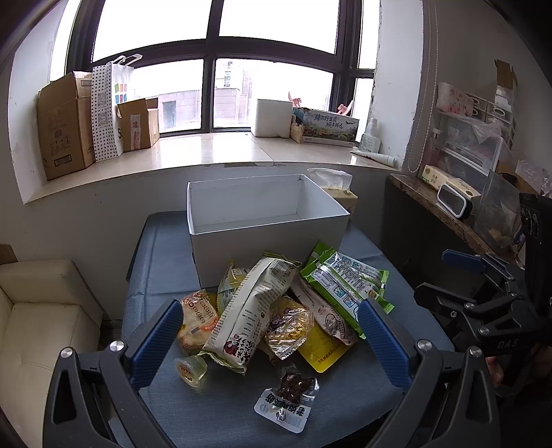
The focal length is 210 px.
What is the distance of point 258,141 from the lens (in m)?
0.793

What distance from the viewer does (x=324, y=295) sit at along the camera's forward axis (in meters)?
0.315

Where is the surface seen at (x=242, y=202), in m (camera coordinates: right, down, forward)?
(-0.073, -0.090, 0.512)

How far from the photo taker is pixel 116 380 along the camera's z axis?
4.5 centimetres

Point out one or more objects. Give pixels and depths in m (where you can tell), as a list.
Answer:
- long white puffed bag (248, 313): 0.247 m
- blue cloth-covered counter (165, 272): 0.380 m
- small clear jelly cup (189, 369)
- empty white cardboard box (265, 221)

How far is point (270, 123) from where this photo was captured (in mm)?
839

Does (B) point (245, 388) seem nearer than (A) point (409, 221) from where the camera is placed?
Yes

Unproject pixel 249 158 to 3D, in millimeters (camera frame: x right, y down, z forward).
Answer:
(-67, -236, 587)

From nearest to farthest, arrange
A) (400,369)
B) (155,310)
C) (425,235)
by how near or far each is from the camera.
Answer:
1. (400,369)
2. (155,310)
3. (425,235)

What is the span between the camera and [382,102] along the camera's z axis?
715 mm

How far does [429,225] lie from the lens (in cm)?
104.4

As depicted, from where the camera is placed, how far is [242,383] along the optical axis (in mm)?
237

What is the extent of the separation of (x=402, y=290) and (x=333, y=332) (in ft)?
0.769

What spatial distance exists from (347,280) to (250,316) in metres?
0.167

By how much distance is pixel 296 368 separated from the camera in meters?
0.254

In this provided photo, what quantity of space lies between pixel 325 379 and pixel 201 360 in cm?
17.4

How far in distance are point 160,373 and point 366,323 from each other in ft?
0.935

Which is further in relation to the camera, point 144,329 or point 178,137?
point 178,137
